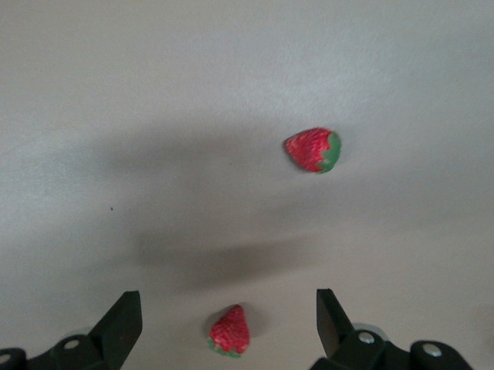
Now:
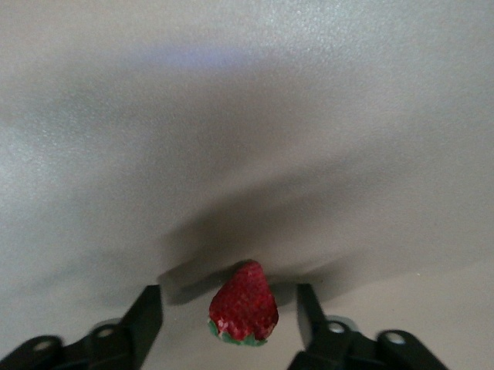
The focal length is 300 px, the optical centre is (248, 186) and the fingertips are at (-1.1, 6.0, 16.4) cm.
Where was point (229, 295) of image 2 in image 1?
[222, 324]
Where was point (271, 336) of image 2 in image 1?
[246, 351]
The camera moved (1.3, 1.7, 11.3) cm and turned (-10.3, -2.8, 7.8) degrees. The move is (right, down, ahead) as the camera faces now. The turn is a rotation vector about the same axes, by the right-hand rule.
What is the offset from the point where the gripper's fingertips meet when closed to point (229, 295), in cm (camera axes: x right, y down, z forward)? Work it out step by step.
Match in image 1: (222, 324)
Lens distortion: small, but the shift is too small to rely on once the turn is undone
Depth ≈ 14.1 cm
Right of the camera = (x - centre x) × depth / focal length = (229 - 248) × 14.1 / 300 = -0.9 cm
Down from the camera = (y - centre y) × depth / focal length = (295 - 186) × 14.1 / 300 = 5.1 cm
Offset = (right, down, depth) - fingertips = (-0.9, 5.1, 14.1) - (-1.1, 6.0, 16.4) = (0.2, -0.9, -2.3) cm
Between the fingers? maybe
